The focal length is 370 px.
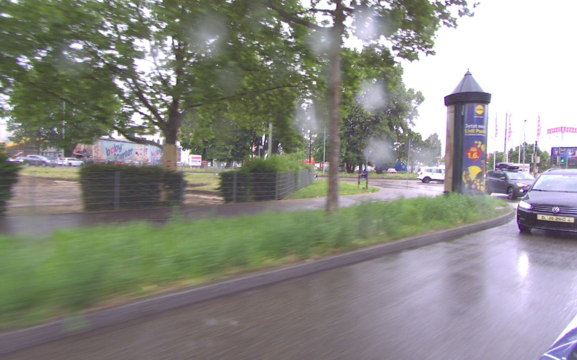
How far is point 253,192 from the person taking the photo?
55.6 feet

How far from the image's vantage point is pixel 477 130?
15146mm

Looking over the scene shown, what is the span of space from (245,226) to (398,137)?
70.8m

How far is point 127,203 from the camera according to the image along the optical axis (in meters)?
12.8

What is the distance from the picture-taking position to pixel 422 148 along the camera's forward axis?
3187 inches

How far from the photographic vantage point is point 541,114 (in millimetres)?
66886

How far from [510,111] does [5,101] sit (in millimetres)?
65021

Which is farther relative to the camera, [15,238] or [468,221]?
[468,221]

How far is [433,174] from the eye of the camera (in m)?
41.2

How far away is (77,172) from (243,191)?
6.74 m

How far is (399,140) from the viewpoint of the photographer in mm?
74593

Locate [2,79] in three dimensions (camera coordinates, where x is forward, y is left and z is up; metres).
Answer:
(12.92, 10.65, 3.62)

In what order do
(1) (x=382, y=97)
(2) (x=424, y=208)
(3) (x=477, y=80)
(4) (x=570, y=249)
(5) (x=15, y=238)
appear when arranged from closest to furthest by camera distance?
1. (5) (x=15, y=238)
2. (4) (x=570, y=249)
3. (2) (x=424, y=208)
4. (3) (x=477, y=80)
5. (1) (x=382, y=97)

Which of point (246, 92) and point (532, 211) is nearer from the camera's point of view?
point (532, 211)

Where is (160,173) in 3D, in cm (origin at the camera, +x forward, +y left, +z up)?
(1353, 476, 24)

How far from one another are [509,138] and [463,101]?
52.5 m

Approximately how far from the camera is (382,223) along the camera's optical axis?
8600mm

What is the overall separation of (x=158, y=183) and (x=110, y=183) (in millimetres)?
1743

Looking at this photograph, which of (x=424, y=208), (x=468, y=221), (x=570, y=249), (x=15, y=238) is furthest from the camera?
(x=424, y=208)

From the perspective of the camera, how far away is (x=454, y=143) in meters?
15.6

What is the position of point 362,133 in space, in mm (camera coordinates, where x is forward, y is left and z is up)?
(66183, -12683, 7763)

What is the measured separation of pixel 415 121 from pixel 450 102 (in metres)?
59.3
